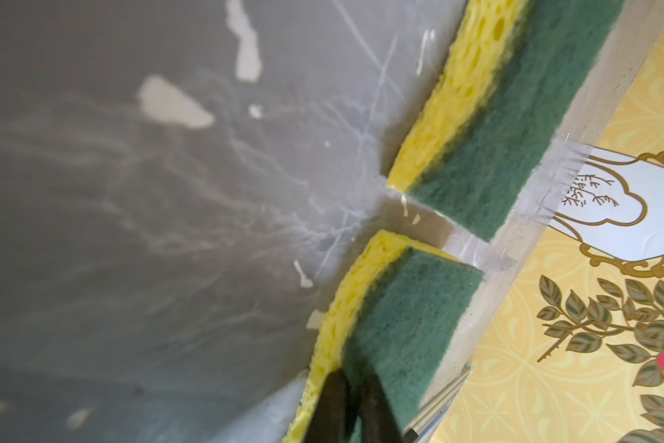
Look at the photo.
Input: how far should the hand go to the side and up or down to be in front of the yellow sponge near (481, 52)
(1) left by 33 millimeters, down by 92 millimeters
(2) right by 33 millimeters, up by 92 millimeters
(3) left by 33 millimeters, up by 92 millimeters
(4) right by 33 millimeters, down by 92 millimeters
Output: 2
